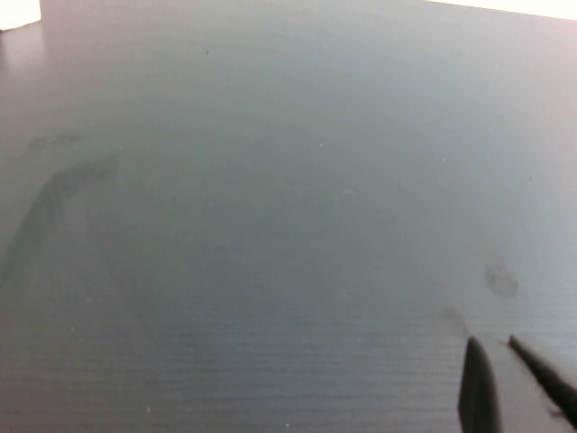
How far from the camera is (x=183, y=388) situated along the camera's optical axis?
0.564 ft

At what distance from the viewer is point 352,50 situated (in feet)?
1.251

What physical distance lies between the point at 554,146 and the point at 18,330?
0.296 meters

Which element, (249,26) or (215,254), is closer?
(215,254)

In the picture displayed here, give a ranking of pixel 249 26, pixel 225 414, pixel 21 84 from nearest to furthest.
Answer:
pixel 225 414, pixel 21 84, pixel 249 26

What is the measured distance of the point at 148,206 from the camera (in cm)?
23.1

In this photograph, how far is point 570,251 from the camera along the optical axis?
0.830 ft

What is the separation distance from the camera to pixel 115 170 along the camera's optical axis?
24.4cm

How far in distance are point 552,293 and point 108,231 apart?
0.184m

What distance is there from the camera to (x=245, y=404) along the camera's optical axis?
171 mm

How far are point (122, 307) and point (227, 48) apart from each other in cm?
21.7

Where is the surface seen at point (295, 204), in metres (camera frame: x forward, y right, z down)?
(0.247, 0.006, -0.008)

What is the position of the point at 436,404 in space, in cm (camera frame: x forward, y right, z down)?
(18.2, 5.2, 6.0)

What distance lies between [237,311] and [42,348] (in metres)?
0.064

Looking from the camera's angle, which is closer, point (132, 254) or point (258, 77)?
point (132, 254)

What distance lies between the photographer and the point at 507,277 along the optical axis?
0.767ft

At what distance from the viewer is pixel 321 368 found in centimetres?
18.5

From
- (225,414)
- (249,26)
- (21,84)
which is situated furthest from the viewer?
(249,26)

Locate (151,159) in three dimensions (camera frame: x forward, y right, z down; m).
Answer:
(0.255, -0.060, -0.030)

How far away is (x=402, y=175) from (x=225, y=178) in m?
0.091

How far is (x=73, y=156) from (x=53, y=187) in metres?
0.023

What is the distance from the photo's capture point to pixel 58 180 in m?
0.233

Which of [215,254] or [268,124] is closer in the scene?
[215,254]
